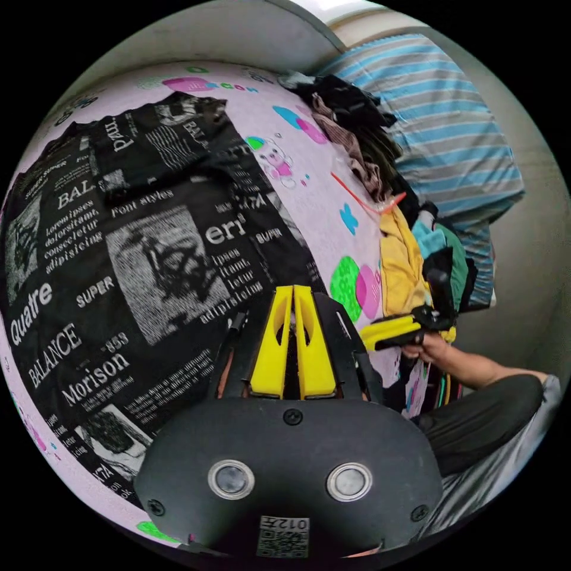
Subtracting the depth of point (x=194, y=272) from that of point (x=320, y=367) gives -9.5 cm.
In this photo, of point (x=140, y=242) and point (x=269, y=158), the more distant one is point (x=269, y=158).
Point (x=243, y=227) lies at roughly 20.7 cm from the camera.
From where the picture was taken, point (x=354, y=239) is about 38.2 cm away.
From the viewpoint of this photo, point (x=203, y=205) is 17.8 cm away.
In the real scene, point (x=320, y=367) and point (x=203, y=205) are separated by 21.3 cm, point to point.
